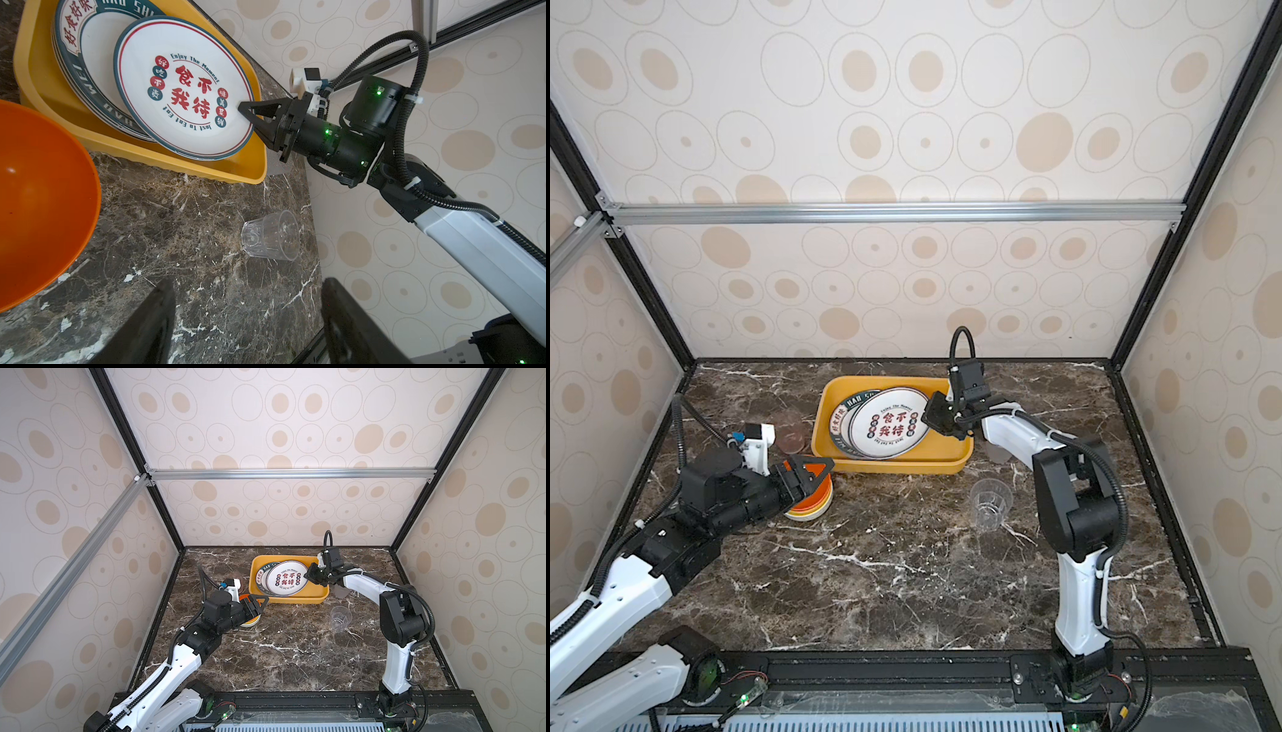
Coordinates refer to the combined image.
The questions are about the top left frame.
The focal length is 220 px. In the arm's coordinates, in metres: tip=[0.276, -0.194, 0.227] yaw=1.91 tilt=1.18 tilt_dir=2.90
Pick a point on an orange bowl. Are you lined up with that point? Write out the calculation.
Orange bowl: pixel (0, 199)
Where the gripper would land if it went straight down: (61, 284)
Gap right in the image ≈ -0.065 m
Gap up in the image ≈ 0.055 m
Image right, in the arm's axes = (cos(yaw), sin(yaw)) = (cos(1.91), sin(1.91)) = (-0.333, 0.943)
Image up, in the arm's axes = (-sin(yaw), cos(yaw)) = (-0.943, -0.333)
Move = gap right × image right + gap up × image up = -0.065 × (-0.333, 0.943) + 0.055 × (-0.943, -0.333) = (-0.030, -0.080) m
Goal = tip + move = (0.276, -0.194) + (-0.030, -0.080) = (0.246, -0.274) m
Length of the move = √((-0.030)² + (-0.080)²) = 0.085 m
Lined up (within 0.02 m)? 0.085 ≥ 0.02, so no
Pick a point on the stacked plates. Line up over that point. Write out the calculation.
Stacked plates: pixel (84, 44)
Where the gripper would land if it went straight down: (61, 284)
Gap right in the image ≈ -0.051 m, after correcting for the viewing angle (in raw pixels, the point is right of the landing spot)
Gap up in the image ≈ 0.226 m
Image right, in the arm's axes = (cos(yaw), sin(yaw)) = (cos(1.91), sin(1.91)) = (-0.333, 0.943)
Image up, in the arm's axes = (-sin(yaw), cos(yaw)) = (-0.943, -0.333)
Move = gap right × image right + gap up × image up = -0.051 × (-0.333, 0.943) + 0.226 × (-0.943, -0.333) = (-0.196, -0.123) m
Goal = tip + move = (0.276, -0.194) + (-0.196, -0.123) = (0.080, -0.317) m
Length of the move = √((-0.196)² + (-0.123)²) = 0.231 m
Lined up to begin with (within 0.02 m)? 0.231 ≥ 0.02, so no
